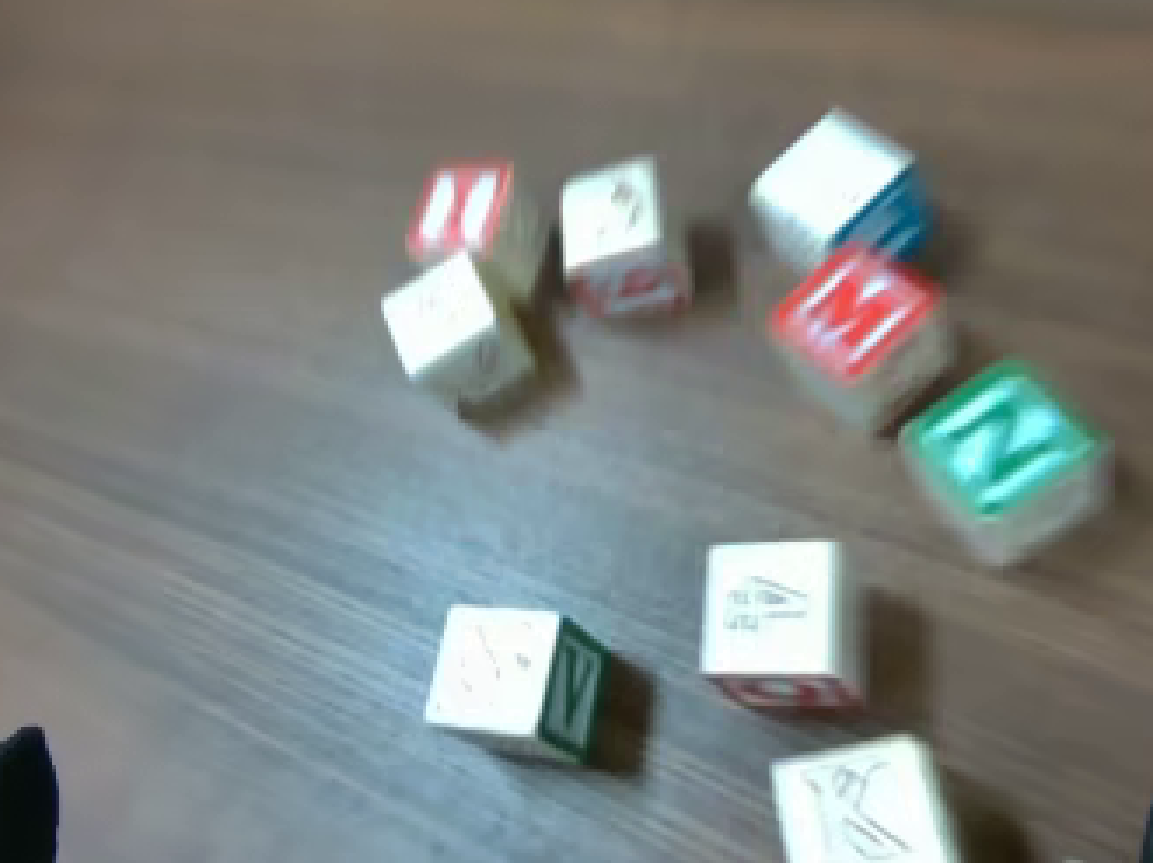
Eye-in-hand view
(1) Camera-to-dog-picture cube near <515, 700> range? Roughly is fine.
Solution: Maybe 0.26 metres.
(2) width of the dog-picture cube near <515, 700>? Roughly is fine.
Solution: Looks like 0.04 metres.
